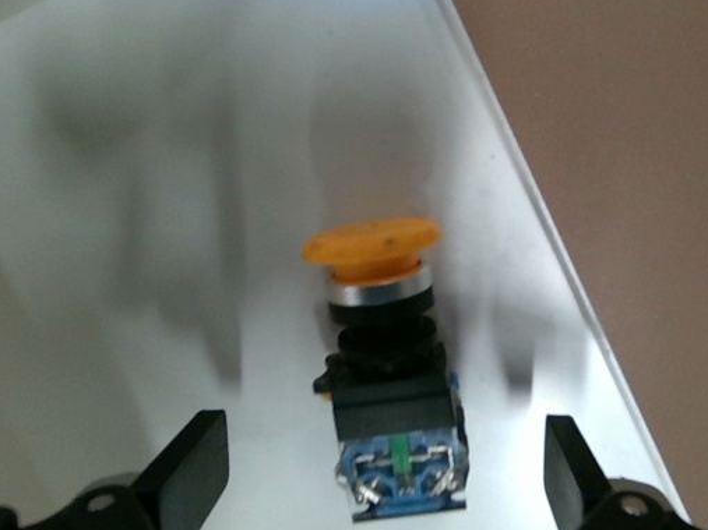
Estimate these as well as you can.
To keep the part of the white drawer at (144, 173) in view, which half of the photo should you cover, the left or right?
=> Right.
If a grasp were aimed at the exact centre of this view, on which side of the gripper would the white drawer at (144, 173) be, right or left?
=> Left.
